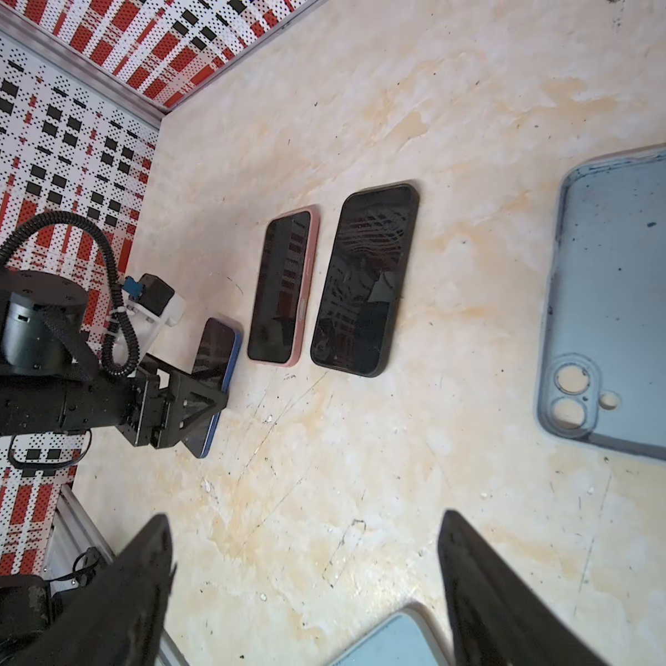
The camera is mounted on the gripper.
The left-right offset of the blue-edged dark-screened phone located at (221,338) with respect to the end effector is 3 inches left.
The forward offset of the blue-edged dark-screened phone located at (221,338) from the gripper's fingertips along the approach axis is 13 inches.
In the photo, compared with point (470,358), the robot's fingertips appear lower.
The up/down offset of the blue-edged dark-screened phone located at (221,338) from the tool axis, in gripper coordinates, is 5 inches down.
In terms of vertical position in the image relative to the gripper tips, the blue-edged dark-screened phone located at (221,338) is further up.
